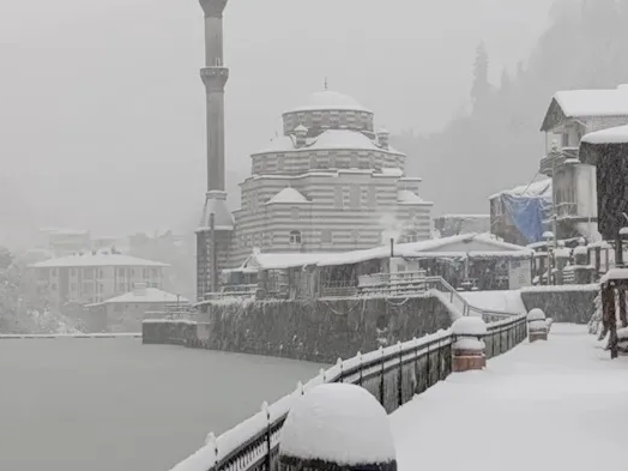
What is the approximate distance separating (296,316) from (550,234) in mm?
16395

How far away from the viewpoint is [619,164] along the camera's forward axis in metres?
35.1

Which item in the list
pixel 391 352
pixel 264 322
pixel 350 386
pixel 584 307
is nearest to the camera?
pixel 350 386

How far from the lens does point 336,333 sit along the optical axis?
63834mm

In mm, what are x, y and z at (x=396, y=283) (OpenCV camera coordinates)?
(4070, 2377, 59560)

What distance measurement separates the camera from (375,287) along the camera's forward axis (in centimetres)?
6183

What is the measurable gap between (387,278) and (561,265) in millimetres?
10168

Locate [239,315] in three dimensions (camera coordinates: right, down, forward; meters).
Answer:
(-4.78, 5.13, 76.63)

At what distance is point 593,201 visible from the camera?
197ft

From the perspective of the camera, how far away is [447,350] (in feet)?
72.9

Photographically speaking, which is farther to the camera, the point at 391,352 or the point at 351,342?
the point at 351,342

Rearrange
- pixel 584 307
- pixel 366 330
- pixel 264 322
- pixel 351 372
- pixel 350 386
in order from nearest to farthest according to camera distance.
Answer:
pixel 350 386, pixel 351 372, pixel 584 307, pixel 366 330, pixel 264 322

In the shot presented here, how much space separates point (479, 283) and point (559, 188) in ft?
22.1

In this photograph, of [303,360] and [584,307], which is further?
[303,360]

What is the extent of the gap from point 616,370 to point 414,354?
7.74m

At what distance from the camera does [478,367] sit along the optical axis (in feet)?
75.9

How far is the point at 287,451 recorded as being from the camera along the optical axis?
836 cm

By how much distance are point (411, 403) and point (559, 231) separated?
47822 mm

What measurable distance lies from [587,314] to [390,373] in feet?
120

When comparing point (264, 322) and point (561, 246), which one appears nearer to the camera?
point (561, 246)

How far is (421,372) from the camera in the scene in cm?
1876

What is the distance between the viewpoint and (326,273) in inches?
2828

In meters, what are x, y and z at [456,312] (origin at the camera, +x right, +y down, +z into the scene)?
(5.97, 3.22, 50.52)
